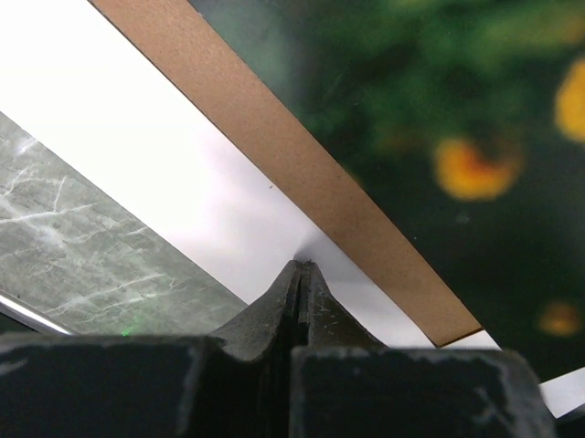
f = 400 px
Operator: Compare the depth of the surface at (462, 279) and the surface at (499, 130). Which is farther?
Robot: surface at (462, 279)
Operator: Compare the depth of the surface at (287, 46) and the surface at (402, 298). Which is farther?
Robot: surface at (402, 298)
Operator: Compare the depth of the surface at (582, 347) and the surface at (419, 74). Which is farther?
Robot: surface at (582, 347)
